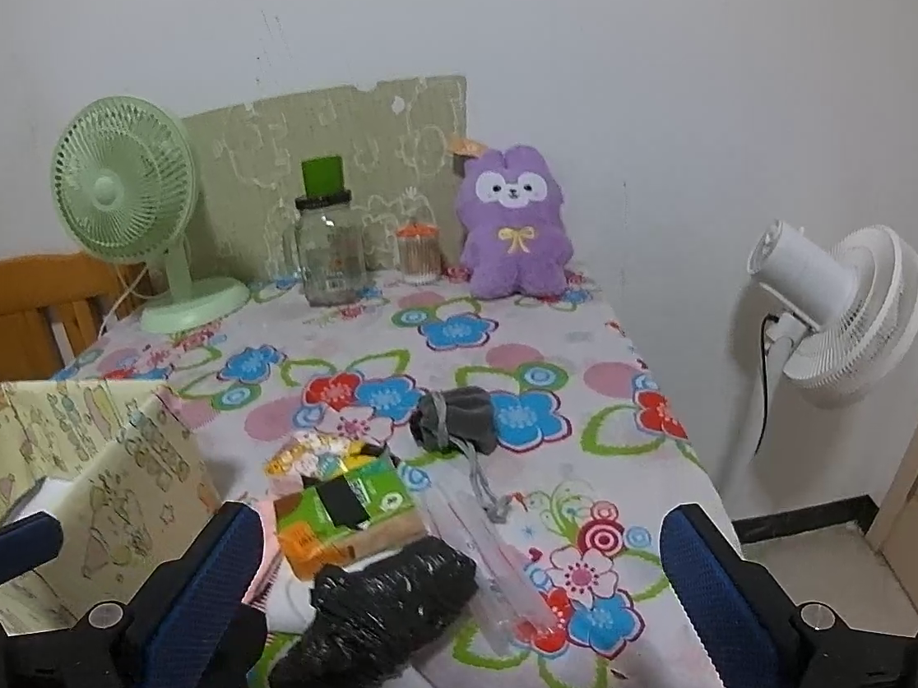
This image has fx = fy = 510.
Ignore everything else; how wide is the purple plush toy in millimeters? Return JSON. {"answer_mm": 121}
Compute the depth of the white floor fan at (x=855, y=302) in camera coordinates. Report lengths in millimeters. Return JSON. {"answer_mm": 527}
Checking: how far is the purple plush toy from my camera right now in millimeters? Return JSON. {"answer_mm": 600}
